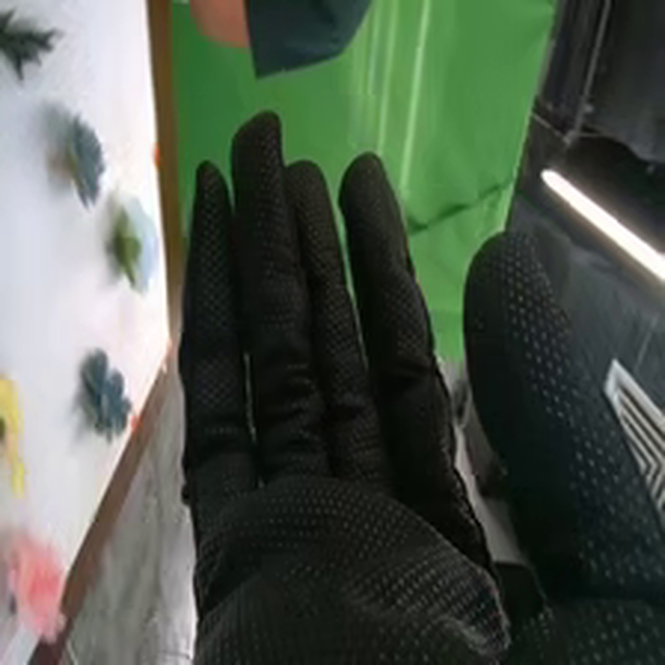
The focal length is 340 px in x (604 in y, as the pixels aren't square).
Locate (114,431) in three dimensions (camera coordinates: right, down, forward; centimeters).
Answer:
(-18.8, 4.9, 28.3)

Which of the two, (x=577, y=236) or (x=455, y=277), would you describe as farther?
(x=577, y=236)

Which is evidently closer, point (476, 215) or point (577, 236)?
point (476, 215)

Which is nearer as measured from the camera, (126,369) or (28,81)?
(28,81)

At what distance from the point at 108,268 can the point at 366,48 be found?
1111 millimetres

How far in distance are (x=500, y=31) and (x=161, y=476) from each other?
6.888 ft

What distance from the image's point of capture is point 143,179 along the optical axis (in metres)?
0.34

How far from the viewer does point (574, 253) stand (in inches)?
80.50

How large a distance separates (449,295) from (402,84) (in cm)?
55.1

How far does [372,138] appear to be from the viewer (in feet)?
4.20

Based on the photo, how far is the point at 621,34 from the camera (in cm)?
195.5

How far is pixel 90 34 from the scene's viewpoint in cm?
25.2

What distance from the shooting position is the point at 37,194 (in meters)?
0.21

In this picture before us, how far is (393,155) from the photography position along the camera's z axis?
1305mm

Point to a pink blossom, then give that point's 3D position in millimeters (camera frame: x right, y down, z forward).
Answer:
(31, 580), at (-186, 86, 204)

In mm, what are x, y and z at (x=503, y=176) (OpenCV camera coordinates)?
(685, -354, 1364)

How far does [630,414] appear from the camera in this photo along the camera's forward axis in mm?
1600

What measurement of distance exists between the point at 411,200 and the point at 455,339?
445mm
